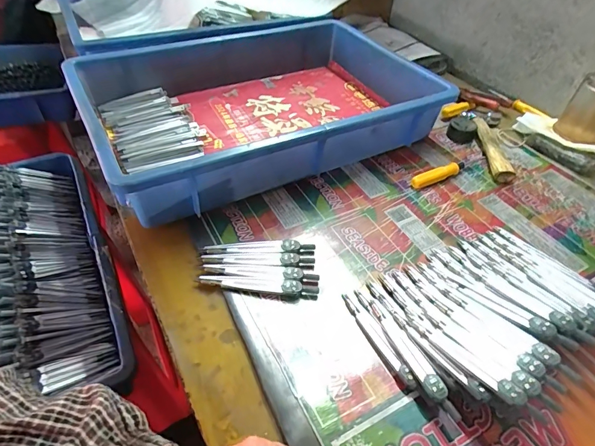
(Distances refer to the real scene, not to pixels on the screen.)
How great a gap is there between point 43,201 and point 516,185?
2.211ft

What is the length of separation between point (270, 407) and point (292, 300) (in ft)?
0.314

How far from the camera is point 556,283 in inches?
13.28

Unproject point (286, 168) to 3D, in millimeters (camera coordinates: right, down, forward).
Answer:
(-13, -61, 422)

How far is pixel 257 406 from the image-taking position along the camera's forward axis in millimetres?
278

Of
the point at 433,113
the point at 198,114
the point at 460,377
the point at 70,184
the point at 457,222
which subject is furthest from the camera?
the point at 70,184

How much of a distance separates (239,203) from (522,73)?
1.662ft

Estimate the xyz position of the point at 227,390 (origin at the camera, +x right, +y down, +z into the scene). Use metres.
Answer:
(-0.053, 0.127, 0.286)

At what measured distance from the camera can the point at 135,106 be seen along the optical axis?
52.2 cm

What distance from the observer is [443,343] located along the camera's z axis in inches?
11.70

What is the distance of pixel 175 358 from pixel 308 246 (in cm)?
15.9

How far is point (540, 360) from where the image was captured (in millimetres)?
274

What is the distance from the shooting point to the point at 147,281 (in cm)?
35.1

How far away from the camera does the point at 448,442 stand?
26.8 centimetres

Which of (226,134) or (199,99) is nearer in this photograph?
(226,134)

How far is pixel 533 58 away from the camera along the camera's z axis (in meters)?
0.577

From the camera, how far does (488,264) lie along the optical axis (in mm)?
362

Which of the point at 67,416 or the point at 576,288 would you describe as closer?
the point at 67,416

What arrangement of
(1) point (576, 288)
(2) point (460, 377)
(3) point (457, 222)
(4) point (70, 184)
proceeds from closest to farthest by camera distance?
(2) point (460, 377) → (1) point (576, 288) → (3) point (457, 222) → (4) point (70, 184)

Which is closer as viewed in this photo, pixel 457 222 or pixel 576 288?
pixel 576 288

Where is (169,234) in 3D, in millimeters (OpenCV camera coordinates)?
(-133, 12, 390)

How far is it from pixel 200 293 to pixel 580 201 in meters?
0.458

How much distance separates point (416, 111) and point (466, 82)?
0.989 ft
